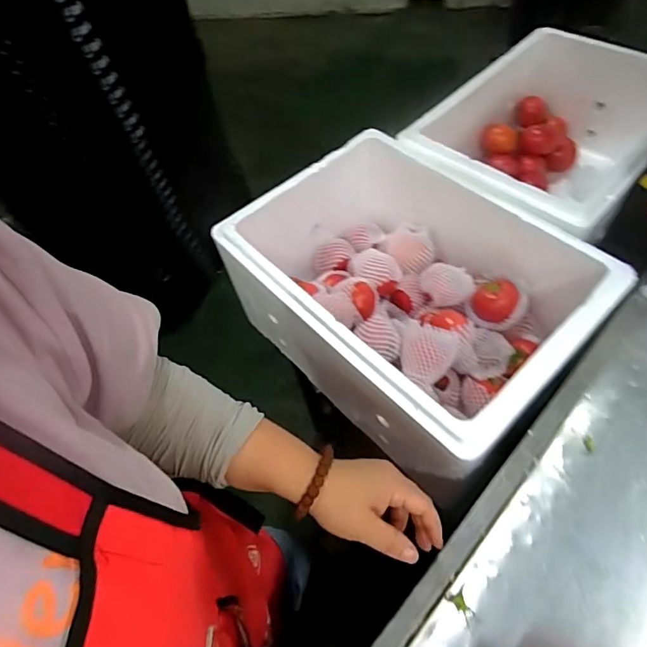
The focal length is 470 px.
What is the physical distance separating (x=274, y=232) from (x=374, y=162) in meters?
0.207

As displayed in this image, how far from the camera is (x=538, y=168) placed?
1016mm

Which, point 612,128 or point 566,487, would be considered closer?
point 566,487

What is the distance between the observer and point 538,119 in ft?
3.320

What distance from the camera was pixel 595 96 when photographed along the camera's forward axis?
0.968 m

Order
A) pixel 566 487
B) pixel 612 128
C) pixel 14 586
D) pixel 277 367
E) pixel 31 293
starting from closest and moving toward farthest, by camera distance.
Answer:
pixel 14 586
pixel 31 293
pixel 566 487
pixel 612 128
pixel 277 367

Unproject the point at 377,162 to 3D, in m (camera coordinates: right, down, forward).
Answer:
(0.092, -0.274, 0.786)

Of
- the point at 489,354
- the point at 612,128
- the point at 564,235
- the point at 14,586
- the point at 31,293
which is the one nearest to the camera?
the point at 14,586

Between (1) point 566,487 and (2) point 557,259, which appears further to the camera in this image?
(2) point 557,259

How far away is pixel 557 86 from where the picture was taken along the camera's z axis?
97.4 centimetres

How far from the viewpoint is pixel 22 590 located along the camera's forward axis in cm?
18.6

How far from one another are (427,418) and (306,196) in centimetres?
44.3

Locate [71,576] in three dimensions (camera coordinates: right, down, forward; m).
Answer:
(-0.101, 0.102, 0.201)

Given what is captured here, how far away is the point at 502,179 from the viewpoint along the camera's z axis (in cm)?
72.4

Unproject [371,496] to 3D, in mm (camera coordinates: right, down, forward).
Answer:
(42, 147, 410)

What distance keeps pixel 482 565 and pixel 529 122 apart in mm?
932

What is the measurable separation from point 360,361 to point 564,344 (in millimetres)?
243

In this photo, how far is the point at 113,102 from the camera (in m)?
1.104

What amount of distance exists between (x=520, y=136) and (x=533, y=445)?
744 mm

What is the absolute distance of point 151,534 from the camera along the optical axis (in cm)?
23.9

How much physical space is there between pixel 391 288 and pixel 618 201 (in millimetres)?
370

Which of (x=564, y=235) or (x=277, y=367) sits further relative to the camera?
(x=277, y=367)

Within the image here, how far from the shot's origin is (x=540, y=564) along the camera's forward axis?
0.469 metres
